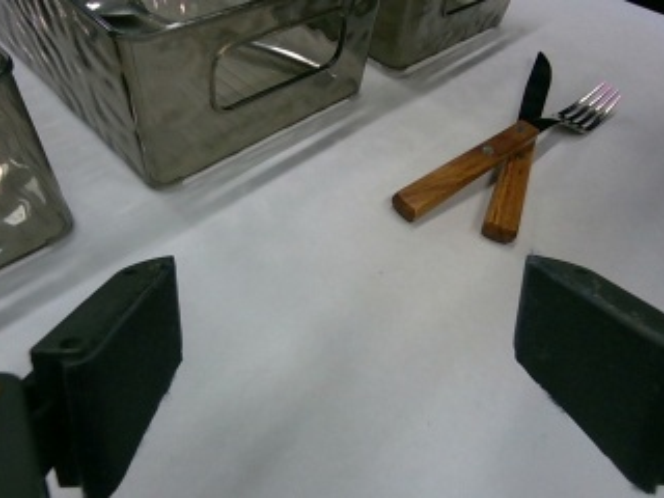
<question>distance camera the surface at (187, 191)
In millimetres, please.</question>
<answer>approximately 215 mm</answer>
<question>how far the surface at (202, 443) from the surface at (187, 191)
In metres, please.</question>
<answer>approximately 0.118 m</answer>
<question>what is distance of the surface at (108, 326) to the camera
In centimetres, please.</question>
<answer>approximately 6.7 cm</answer>
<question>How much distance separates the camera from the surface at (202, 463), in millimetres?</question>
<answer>approximately 143 mm</answer>
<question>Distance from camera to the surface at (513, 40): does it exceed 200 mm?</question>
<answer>yep</answer>
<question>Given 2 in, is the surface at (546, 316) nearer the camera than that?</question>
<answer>nope</answer>
